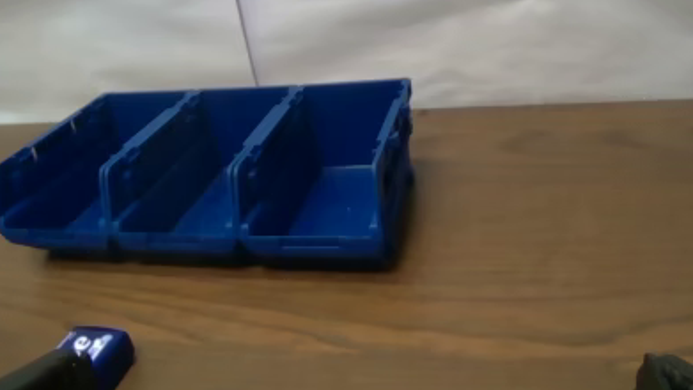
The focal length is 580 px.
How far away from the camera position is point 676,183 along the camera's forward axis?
1.407 feet

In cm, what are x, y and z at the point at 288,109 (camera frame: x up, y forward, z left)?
(6.7, 45.4, 4.5)

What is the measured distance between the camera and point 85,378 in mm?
97

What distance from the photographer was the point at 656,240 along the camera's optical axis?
1.237 ft

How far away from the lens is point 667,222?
0.39 metres

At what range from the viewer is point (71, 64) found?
683 millimetres

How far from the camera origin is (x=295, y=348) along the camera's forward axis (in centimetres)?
34.7

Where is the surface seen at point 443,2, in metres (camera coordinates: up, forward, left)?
(0.182, 0.540, -0.093)

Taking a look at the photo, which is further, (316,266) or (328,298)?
(316,266)

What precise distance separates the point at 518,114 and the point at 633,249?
0.23 metres

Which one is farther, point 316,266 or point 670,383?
point 316,266

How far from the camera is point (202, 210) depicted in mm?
494

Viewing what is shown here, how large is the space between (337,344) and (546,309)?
125mm

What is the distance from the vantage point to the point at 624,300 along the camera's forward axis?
0.34 meters

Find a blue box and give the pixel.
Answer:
(98, 353)

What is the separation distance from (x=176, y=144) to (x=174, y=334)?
17.1 cm

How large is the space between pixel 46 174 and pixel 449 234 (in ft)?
1.06

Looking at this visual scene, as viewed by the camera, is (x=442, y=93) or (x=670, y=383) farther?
(x=442, y=93)
